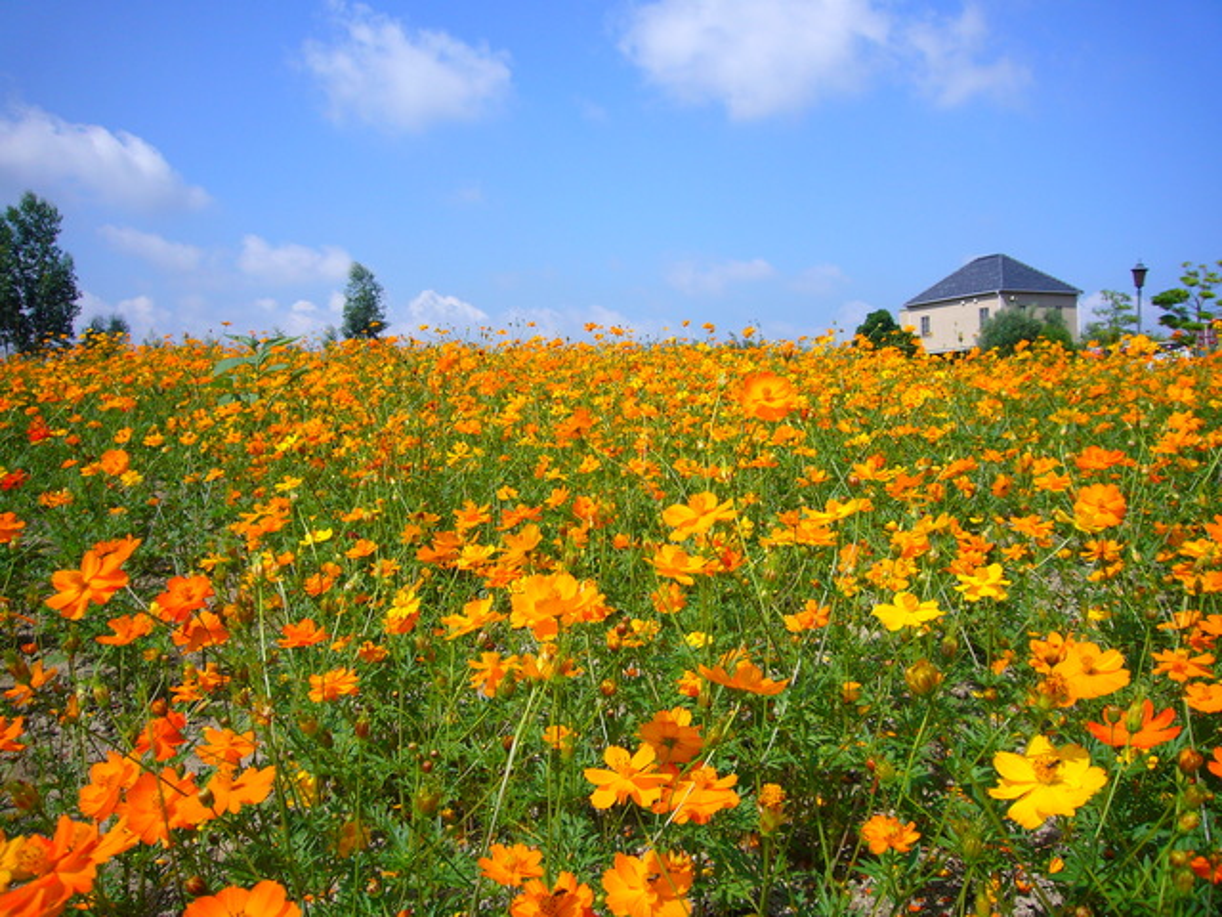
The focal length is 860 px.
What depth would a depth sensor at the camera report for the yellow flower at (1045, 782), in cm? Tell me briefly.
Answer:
Maybe 45.8 centimetres.
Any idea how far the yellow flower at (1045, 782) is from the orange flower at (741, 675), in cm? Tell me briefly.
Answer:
~16.8 centimetres
